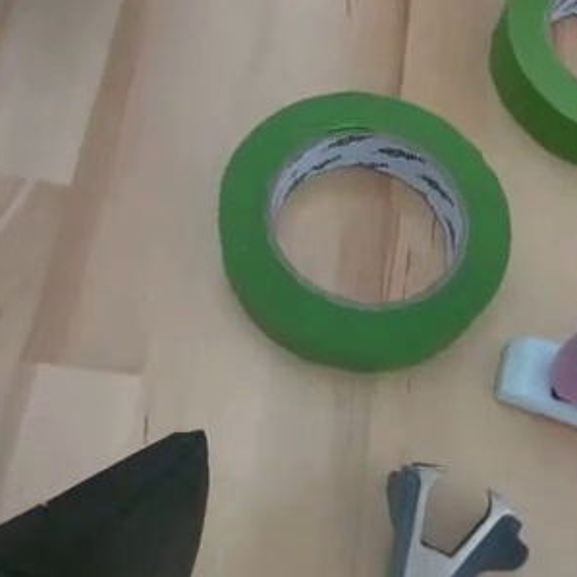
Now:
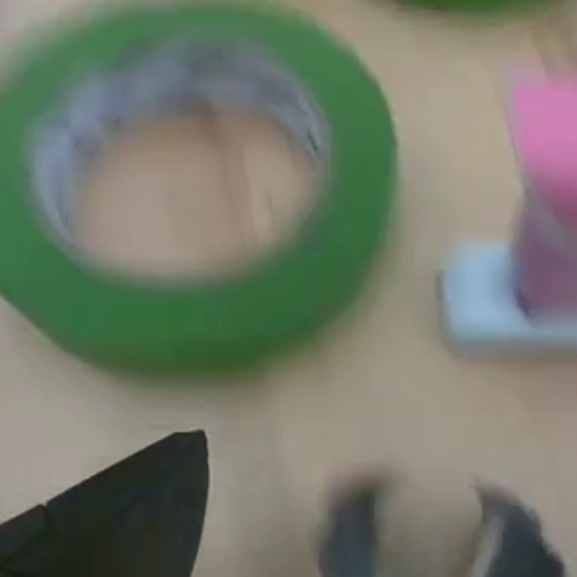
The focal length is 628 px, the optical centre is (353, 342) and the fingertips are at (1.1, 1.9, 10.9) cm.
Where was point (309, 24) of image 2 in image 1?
[475, 150]
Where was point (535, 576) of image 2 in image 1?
[508, 555]
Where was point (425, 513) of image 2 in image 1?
[450, 496]
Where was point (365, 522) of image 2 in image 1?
[416, 488]
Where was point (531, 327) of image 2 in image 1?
[553, 406]
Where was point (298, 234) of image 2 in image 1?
[424, 293]
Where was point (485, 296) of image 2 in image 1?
[531, 375]
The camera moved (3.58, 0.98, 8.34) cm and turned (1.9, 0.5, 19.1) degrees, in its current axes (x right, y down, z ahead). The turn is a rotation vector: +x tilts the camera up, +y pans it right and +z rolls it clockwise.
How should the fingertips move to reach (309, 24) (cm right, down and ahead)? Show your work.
Same point in image 1: (475, 150)
Lens distortion: small
Without the rotation = (475, 150) rotated by (-1.9, -0.5, -19.1) degrees = (403, 144)
Disparity in y = 144 - 24 = 120 px
Pixels from centre = 144 - 342 = -198 px
Depth = (focal length · move down - pixels from centre · move ahead) / disparity = (628 · 0.98 - (-198) · 8.34) / 120 = (615.44 - (-1651.32)) / 120 = 2266.76 / 120 = 18.9 cm
Right of the camera = (x - centre x) · depth / focal length = (309 - 353) · 18.9 / 628 = -1.3 cm
Down from the camera = (y - centre y) · depth / focal length = (24 - 342) · 18.9 / 628 = -9.6 cm
Offset = (right, down, depth) - fingertips = (-1.3, -9.6, 18.9) - (1.1, 1.9, 10.9) = (-2.4, -11.5, 8.0) cm
Between the fingers? no
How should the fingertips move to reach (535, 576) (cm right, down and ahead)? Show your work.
Same point in image 1: (508, 555)
Lens distortion: small
Without the rotation = (508, 555) rotated by (-1.9, -0.5, -19.1) degrees = (569, 515)
Disparity in y = 515 - 576 = -61 px
Pixels from centre = 515 - 342 = 173 px
Depth = (focal length · move down - pixels from centre · move ahead) / disparity = (628 · 0.98 - 173 · 8.34) / (-61) = (615.44 - 1442.82) / (-61) = -827.38 / (-61) = 13.6 cm
Right of the camera = (x - centre x) · depth / focal length = (535 - 353) · 13.6 / 628 = 3.9 cm
Down from the camera = (y - centre y) · depth / focal length = (576 - 342) · 13.6 / 628 = 5.1 cm
Offset = (right, down, depth) - fingertips = (3.9, 5.1, 13.6) - (1.1, 1.9, 10.9) = (2.8, 3.2, 2.7) cm
Between the fingers? no
